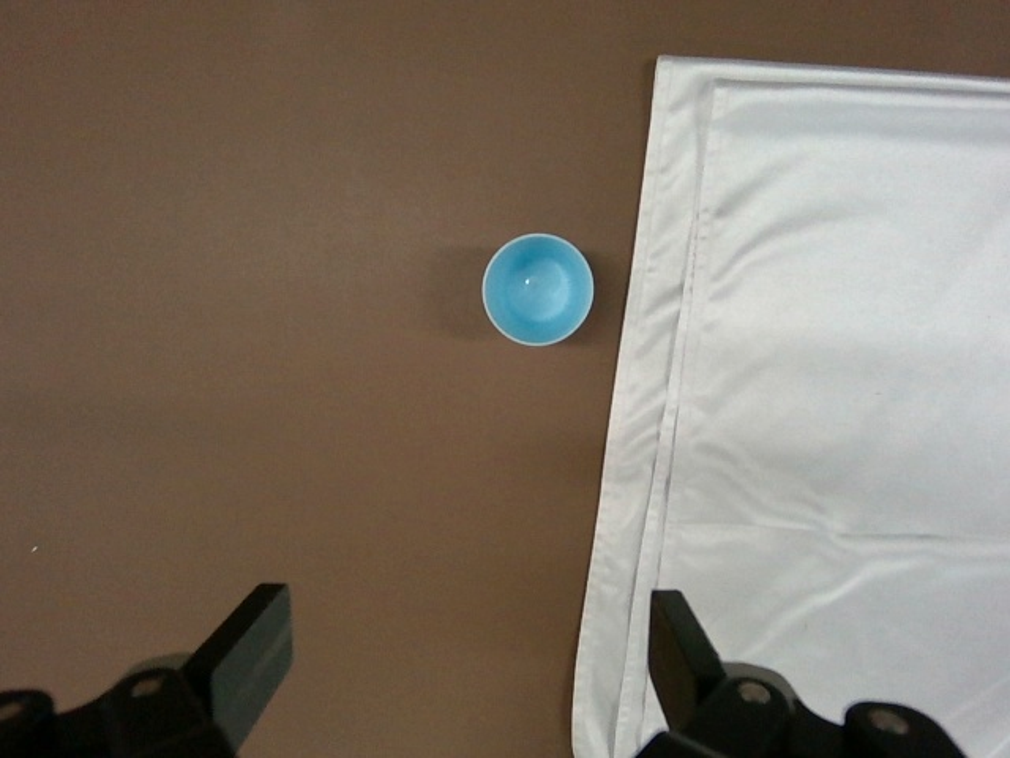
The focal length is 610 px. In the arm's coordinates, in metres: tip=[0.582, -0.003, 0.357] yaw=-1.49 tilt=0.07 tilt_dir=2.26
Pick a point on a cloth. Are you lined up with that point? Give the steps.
Cloth: pixel (838, 412)
Spot straight below the gripper: (522, 404)
Gap right in the image: about 0.262 m
Gap up in the image: about -0.010 m
Image right, in the arm's axes = (cos(yaw), sin(yaw)) = (cos(-1.49), sin(-1.49)) = (0.081, -0.997)
Image up, in the arm's axes = (-sin(yaw), cos(yaw)) = (0.997, 0.081)
Move = gap right * image right + gap up * image up = 0.262 * (0.081, -0.997) + (-0.010) * (0.997, 0.081) = (0.011, -0.262) m
Goal = tip + move = (0.582, -0.003) + (0.011, -0.262) = (0.593, -0.265) m
Length of the move = sqrt(0.011^2 + (-0.262)^2) = 0.262 m
Lined up (within 0.02 m)? 0.262 >= 0.02, so no
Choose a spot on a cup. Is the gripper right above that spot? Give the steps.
Cup: pixel (538, 289)
Spot straight below the gripper: (522, 404)
Gap right in the image: about 0.015 m
Gap up in the image: about 0.096 m
Image right, in the arm's axes = (cos(yaw), sin(yaw)) = (cos(-1.49), sin(-1.49)) = (0.081, -0.997)
Image up, in the arm's axes = (-sin(yaw), cos(yaw)) = (0.997, 0.081)
Move = gap right * image right + gap up * image up = 0.015 * (0.081, -0.997) + 0.096 * (0.997, 0.081) = (0.097, -0.007) m
Goal = tip + move = (0.582, -0.003) + (0.097, -0.007) = (0.679, -0.010) m
Length of the move = sqrt(0.097^2 + (-0.007)^2) = 0.097 m
Lined up (within 0.02 m)? 0.097 >= 0.02, so no
